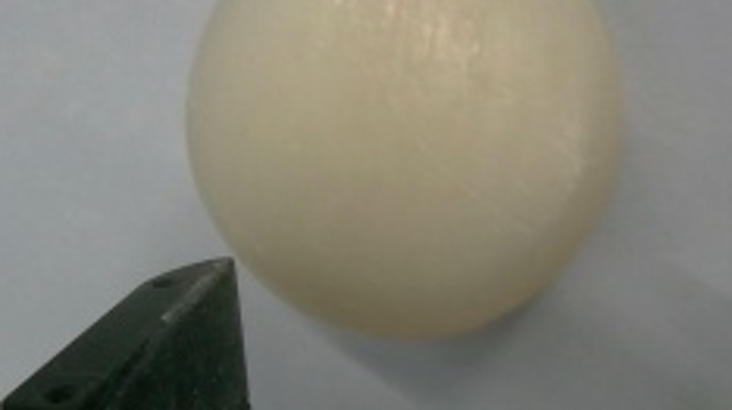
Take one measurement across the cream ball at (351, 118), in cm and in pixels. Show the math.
Physical size ~ 6.2 cm
Endpoints: (189, 118), (617, 118)
Apparent size = 617 - 189 = 428 px
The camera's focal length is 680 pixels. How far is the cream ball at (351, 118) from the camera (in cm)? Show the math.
Distance from the camera = focal length * physical size / apparent size = 680 * 6.2 / 428 = 9.9 cm
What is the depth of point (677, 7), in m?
0.123
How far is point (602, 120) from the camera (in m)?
0.095
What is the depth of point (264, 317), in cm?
13.0
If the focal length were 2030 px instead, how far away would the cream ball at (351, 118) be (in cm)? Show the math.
Distance from the camera = focal length * physical size / apparent size = 2030 * 6.2 / 428 = 29.4 cm
